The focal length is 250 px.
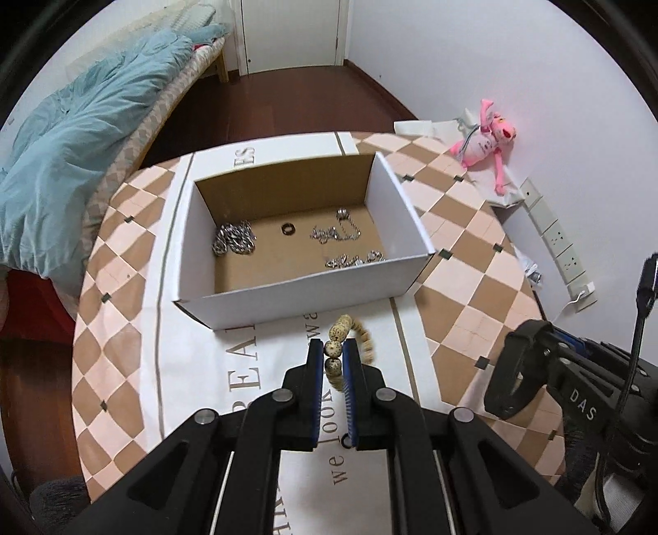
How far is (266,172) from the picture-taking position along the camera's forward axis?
209 millimetres

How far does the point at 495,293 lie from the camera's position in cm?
23.2

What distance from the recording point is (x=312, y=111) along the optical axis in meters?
1.19

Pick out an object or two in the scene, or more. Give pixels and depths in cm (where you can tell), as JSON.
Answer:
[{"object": "teal quilt", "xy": [74, 136]}, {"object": "dark ring", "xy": [288, 229]}, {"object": "open white cardboard box", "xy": [288, 296], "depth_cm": 17.2}, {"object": "wooden bead bracelet", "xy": [348, 326]}]

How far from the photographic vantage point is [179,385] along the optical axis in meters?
0.18

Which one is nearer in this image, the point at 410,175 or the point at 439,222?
the point at 439,222

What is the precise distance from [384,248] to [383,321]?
7.5 cm

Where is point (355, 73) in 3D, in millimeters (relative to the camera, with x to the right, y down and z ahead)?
(207, -1714, 1575)

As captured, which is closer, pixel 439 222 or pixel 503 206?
pixel 439 222

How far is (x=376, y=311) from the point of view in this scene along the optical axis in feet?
0.72

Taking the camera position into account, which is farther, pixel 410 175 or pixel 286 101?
pixel 286 101

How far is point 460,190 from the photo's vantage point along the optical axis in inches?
11.84

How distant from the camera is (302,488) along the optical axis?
14.9 centimetres

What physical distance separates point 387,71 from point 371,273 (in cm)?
167.8

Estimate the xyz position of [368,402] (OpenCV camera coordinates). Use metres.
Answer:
(0.012, 0.039, 0.073)

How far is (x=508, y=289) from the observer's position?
23.5 centimetres

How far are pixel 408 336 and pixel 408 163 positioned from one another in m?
0.24

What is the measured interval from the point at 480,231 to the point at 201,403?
1.150 feet
